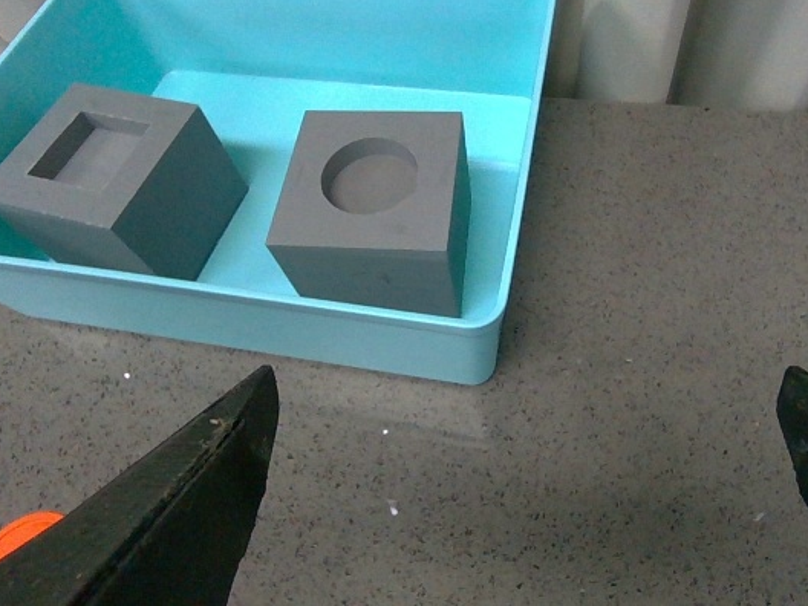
Is the part of the box @ <262, 40> lost if only the right half of the frame is kept?
Answer:
Yes.
Were the square-recess cube @ <123, 181> exchanged with an item placed at the very middle of the picture, in which direction, left or right, would the square-recess cube @ <123, 181> be carried?
Answer:
Right.
To set a sponge in the opposite half of the image from the part of the box @ <262, 40>, should the robot put it in the right or left half?
Answer:
Right.
